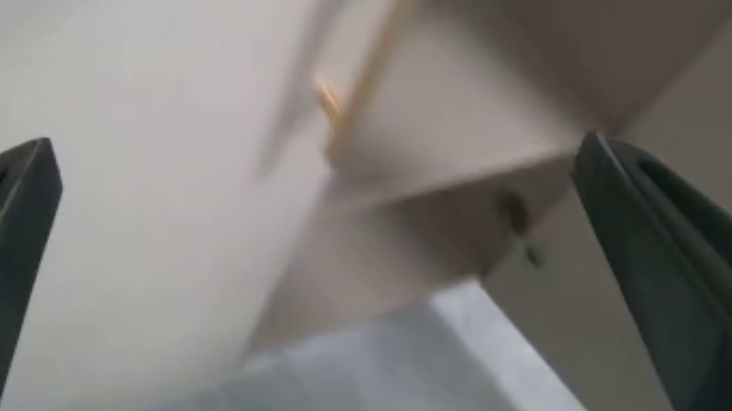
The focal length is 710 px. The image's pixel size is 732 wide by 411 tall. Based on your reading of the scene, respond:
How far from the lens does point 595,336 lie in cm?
88.4

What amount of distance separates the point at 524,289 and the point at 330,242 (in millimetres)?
254

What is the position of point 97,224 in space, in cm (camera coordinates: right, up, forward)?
(-15.6, -1.1, 39.4)

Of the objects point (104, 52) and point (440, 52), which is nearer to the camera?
point (104, 52)

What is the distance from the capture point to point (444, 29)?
2.469 feet

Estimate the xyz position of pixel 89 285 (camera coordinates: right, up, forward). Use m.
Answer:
(-0.183, -0.053, 0.447)

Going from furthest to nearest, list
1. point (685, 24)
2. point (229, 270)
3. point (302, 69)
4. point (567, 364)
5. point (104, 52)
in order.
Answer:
point (567, 364)
point (685, 24)
point (229, 270)
point (302, 69)
point (104, 52)

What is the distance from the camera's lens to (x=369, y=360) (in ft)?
3.253

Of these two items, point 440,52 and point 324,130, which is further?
point 440,52

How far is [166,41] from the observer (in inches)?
11.95

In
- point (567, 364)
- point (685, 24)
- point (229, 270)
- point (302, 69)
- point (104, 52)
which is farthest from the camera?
point (567, 364)

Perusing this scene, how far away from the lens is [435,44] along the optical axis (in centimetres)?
73.5

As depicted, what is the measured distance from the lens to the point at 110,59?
0.294 meters

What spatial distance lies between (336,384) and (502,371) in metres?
0.258

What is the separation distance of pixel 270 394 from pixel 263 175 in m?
0.536

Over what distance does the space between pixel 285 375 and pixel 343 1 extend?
676mm

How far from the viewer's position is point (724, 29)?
26.04 inches

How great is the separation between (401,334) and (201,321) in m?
0.485

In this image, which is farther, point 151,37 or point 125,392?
point 125,392

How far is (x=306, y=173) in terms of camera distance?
1.556 ft

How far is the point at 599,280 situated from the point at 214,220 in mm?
537

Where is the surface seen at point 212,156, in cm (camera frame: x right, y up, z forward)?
(-9.0, 2.9, 39.8)

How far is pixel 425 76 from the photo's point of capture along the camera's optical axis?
0.705 meters
